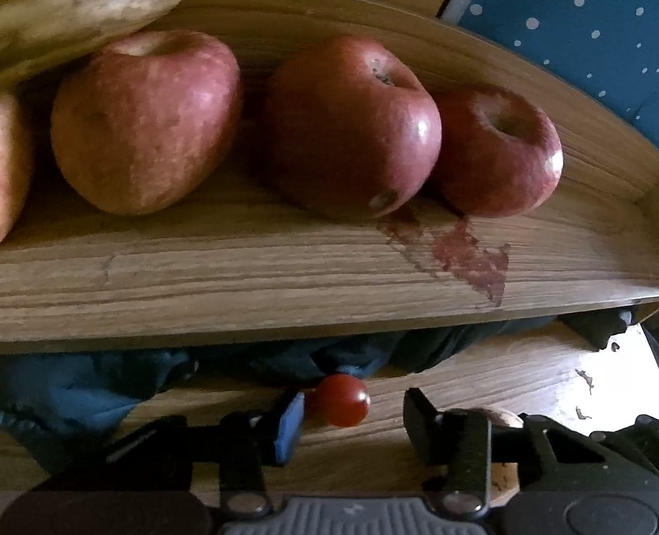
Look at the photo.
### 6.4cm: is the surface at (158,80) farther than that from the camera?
yes

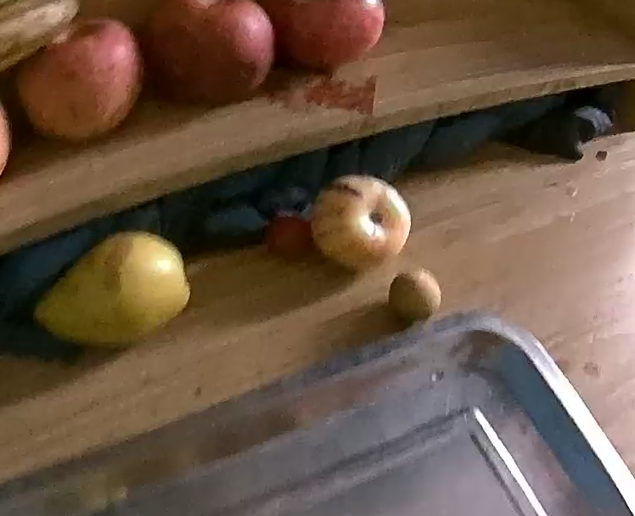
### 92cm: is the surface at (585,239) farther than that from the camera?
no

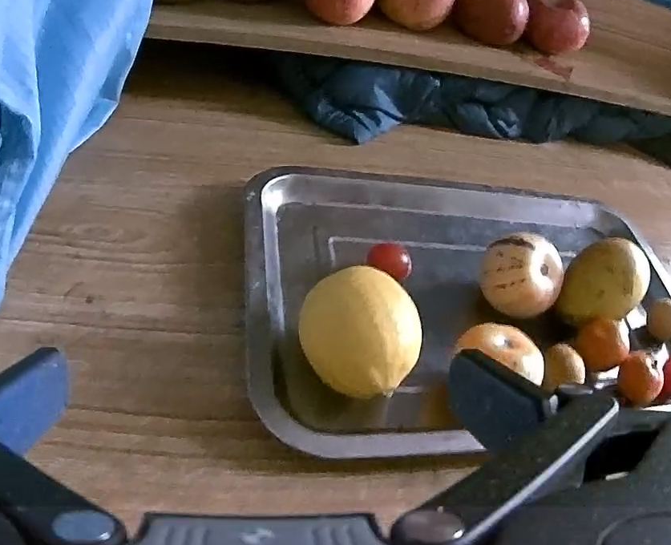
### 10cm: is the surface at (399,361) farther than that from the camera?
yes

